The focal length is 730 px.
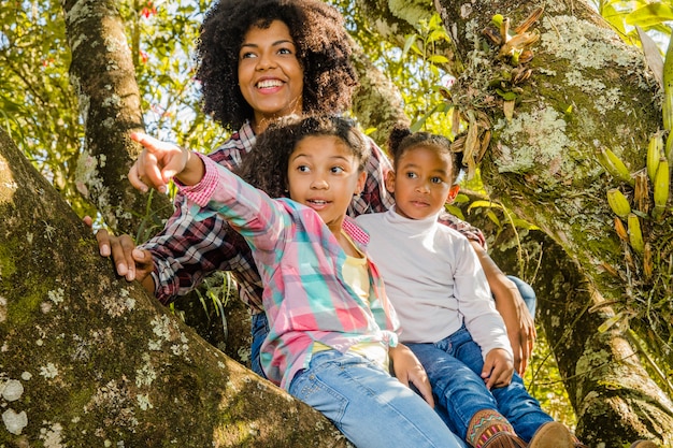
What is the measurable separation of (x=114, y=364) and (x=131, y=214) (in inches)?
70.3

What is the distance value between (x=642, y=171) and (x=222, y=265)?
119 cm

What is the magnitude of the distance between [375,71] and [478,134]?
2.43 metres

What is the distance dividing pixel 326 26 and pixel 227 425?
1972mm

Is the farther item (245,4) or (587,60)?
(245,4)

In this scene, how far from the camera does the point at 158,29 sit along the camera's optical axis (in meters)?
5.05

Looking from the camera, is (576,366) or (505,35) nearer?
(505,35)

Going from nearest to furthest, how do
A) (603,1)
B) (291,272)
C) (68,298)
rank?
(68,298) < (291,272) < (603,1)

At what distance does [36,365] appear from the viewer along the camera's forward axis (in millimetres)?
1170

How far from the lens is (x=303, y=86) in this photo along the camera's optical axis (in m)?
2.83

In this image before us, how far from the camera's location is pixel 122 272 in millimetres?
1330

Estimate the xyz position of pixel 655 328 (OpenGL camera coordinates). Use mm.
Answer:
(699, -229, -1611)

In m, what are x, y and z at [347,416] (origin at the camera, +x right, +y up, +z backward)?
(0.02, -0.40, -1.54)

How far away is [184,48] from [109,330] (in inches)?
153

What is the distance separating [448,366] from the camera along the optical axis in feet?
7.13

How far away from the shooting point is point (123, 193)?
2.99 m

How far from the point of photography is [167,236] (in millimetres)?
2045

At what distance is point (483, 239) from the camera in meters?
2.79

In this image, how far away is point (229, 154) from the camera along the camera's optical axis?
2479mm

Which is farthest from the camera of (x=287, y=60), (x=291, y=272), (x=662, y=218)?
(x=287, y=60)

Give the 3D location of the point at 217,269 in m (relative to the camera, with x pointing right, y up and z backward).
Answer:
(-0.35, -0.13, -2.18)

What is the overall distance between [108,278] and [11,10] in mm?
3969

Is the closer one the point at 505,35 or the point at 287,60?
the point at 505,35
